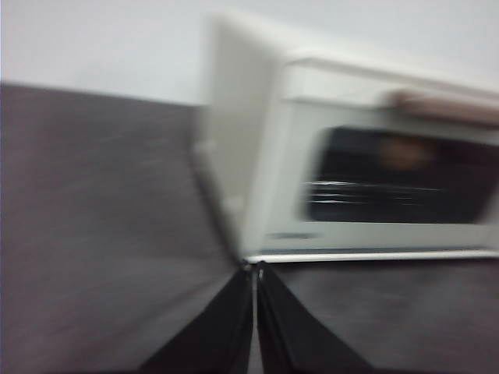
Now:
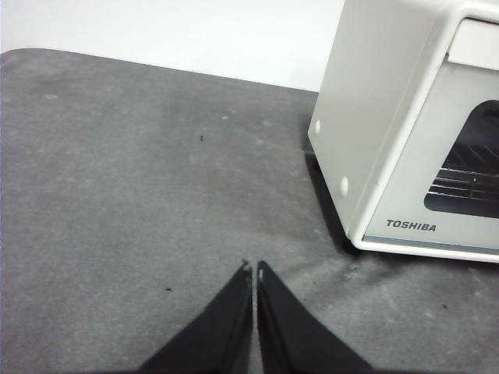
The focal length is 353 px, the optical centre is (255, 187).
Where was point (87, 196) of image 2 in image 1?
out of view
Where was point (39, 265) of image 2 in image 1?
out of view
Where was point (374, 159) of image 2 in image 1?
[251, 181]
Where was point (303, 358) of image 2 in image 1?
on the gripper
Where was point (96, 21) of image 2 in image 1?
out of view
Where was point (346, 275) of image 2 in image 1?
hidden
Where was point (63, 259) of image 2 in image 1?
out of view
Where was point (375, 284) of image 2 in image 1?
hidden
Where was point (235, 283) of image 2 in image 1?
on the gripper
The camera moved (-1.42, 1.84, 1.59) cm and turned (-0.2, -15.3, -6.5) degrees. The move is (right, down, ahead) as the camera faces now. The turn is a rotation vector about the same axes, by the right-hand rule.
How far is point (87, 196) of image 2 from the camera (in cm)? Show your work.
Same point in image 1: out of view, so can't triangulate
Estimated depth ≈ 32.4 cm
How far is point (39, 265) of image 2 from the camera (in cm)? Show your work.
Same point in image 1: out of view, so can't triangulate
Estimated depth ≈ 25.3 cm
